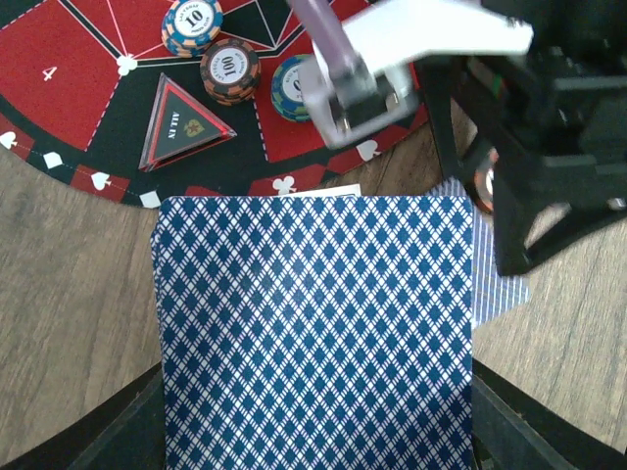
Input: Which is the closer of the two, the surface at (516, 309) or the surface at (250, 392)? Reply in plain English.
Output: Should be the surface at (250, 392).
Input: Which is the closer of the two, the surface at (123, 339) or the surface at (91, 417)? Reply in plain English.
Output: Should be the surface at (91, 417).
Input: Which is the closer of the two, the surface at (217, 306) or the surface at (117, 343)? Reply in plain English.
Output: Should be the surface at (217, 306).
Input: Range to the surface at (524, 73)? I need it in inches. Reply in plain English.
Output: I'd estimate 4.6 in.
